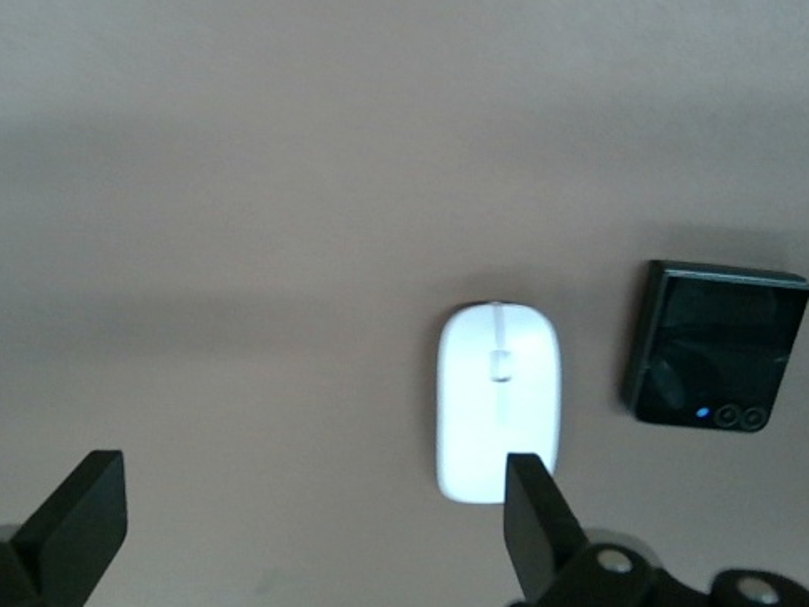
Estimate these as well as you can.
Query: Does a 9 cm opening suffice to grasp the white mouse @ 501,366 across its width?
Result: Yes
